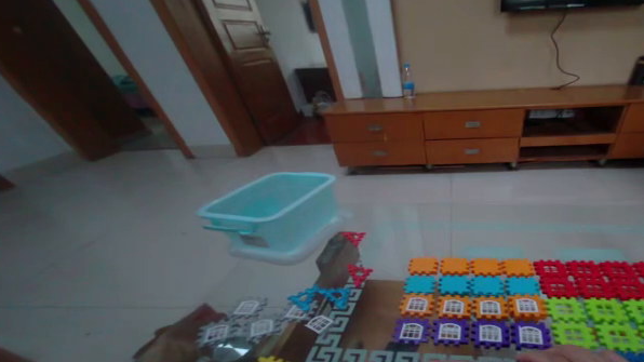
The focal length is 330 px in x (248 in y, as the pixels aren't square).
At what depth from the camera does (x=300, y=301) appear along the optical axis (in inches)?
21.74

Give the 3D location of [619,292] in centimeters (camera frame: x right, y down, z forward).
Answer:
(43.9, 21.5, 37.3)

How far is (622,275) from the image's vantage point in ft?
1.323

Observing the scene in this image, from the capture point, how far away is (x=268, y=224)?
2.168 feet

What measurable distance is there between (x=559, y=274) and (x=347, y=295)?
1.197ft

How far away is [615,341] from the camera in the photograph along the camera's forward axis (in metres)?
0.302

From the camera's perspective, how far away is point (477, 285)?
474mm

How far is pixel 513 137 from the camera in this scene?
160.5 cm

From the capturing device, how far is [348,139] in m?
2.020

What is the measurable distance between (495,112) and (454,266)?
1387 millimetres

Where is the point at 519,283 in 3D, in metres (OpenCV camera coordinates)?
(0.309, 0.213, 0.452)

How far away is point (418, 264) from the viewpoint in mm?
570

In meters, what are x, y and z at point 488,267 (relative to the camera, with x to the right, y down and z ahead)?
(0.279, 0.194, 0.509)

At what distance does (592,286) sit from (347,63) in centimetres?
200.9

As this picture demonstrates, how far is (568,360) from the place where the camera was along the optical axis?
192 mm
